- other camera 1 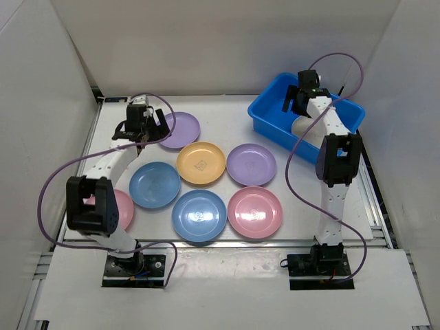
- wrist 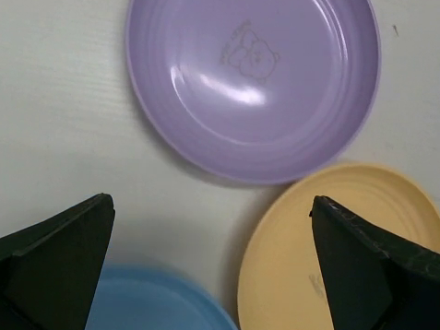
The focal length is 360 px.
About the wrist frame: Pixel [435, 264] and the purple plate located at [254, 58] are twenty-four centimetres apart.
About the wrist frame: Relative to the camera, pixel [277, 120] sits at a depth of twenty-nine centimetres.
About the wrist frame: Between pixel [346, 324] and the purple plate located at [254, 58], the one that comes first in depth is pixel [346, 324].
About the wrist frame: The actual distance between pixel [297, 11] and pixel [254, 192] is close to fifteen centimetres.
